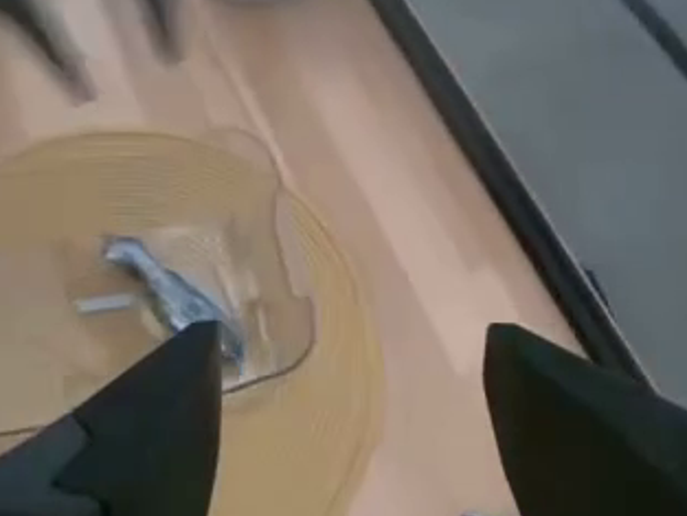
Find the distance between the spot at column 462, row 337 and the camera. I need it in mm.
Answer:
543 mm, roughly.
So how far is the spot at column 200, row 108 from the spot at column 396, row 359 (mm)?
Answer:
Estimated: 262 mm.
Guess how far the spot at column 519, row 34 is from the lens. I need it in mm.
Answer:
1966 mm from the camera.
